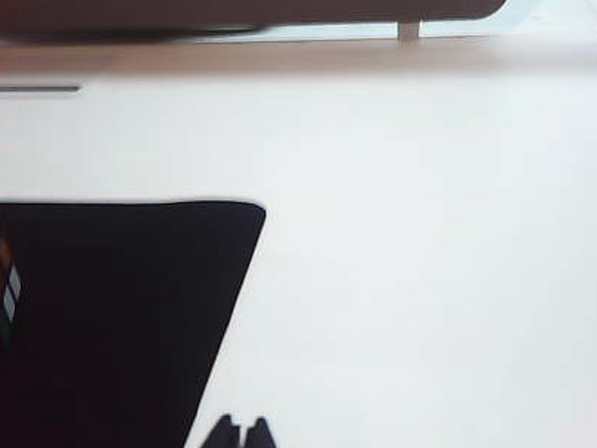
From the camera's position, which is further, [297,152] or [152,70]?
[152,70]

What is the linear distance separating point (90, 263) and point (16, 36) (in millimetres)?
531

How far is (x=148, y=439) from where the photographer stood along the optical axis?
29.3 centimetres

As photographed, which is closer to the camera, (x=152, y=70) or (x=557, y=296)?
(x=557, y=296)

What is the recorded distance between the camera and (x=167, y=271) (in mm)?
393

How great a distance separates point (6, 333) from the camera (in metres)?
0.352

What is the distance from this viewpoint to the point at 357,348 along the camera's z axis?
332 millimetres

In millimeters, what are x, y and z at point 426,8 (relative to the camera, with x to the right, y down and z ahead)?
(130, -220, 669)

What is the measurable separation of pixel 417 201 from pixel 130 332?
19.9 centimetres

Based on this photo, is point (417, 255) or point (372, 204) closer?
point (417, 255)

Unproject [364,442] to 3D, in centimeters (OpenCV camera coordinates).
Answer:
(2.8, 9.1, 28.6)

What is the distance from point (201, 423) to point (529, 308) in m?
0.172

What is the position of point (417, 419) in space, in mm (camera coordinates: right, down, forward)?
(51, 84, 294)

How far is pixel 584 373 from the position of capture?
30.7 cm

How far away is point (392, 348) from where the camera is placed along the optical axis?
1.083 ft

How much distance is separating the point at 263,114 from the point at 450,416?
345 mm

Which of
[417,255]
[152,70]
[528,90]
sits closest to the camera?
[417,255]

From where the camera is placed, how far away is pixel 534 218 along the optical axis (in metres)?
0.411

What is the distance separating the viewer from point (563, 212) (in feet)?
1.354

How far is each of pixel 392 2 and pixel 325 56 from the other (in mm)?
88

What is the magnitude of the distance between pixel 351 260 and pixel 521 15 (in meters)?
0.484

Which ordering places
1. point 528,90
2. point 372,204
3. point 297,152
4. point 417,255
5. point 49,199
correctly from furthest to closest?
point 528,90 → point 297,152 → point 49,199 → point 372,204 → point 417,255

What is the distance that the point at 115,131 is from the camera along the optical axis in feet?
1.866
